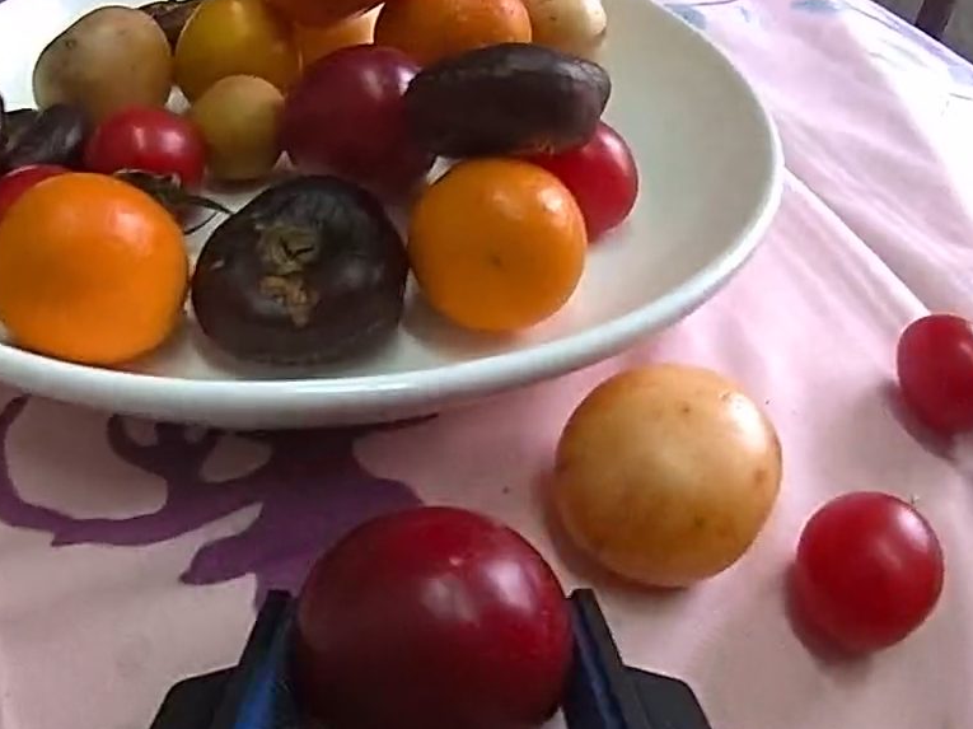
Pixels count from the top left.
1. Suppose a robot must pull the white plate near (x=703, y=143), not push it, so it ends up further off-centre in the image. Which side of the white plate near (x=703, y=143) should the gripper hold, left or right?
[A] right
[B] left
A
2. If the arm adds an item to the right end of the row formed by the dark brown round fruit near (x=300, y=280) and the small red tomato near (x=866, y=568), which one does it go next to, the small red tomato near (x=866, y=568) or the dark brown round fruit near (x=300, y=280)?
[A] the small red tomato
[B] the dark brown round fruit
A
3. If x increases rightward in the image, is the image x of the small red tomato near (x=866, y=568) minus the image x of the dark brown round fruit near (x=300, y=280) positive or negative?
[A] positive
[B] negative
A
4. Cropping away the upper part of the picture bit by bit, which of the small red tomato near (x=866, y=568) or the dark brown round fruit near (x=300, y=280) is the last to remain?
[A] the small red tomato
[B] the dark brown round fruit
A
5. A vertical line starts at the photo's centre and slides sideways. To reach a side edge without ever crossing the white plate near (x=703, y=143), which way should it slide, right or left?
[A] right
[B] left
B
